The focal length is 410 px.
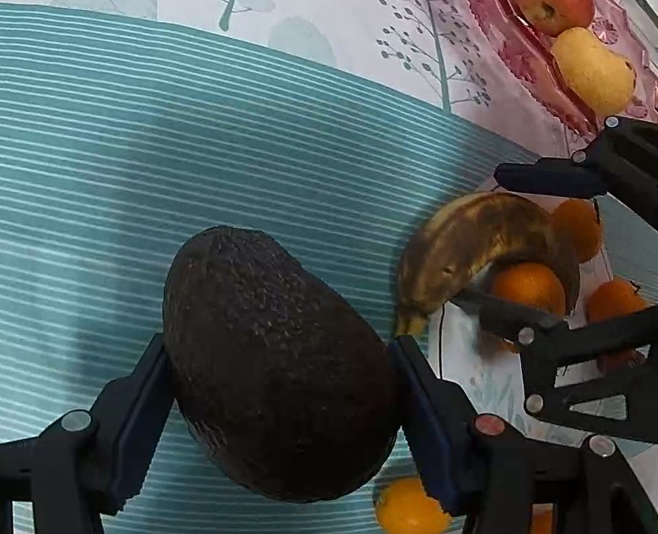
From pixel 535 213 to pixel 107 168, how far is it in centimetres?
19.8

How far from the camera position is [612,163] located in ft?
0.490

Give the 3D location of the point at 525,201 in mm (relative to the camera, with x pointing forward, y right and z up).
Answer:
(188, 100, 31)

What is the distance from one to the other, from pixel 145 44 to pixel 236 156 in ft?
0.225

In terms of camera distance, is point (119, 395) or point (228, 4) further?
point (228, 4)

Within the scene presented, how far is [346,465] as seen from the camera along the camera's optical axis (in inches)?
3.40

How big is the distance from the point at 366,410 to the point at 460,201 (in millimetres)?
119

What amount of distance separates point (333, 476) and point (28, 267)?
12.6 centimetres

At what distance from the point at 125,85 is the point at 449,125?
168 mm

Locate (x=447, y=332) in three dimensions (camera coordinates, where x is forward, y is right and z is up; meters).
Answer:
(0.193, 0.058, -0.032)

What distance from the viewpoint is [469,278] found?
174mm

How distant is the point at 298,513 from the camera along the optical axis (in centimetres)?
15.3

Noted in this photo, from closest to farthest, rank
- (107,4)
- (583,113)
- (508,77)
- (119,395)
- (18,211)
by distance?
(119,395)
(18,211)
(107,4)
(583,113)
(508,77)

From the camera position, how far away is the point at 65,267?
127 millimetres

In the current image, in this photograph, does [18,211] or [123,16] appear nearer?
[18,211]

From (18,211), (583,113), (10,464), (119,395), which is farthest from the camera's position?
(583,113)

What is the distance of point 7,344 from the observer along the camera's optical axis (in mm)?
114

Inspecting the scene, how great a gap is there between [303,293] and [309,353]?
1.6 cm

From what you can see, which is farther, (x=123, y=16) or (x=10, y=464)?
(x=123, y=16)

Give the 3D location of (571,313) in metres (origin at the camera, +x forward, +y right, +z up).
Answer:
(0.241, 0.165, -0.034)

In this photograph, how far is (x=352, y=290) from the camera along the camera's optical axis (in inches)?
6.85

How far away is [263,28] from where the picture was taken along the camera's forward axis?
173mm

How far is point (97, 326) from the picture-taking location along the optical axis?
13.0 centimetres
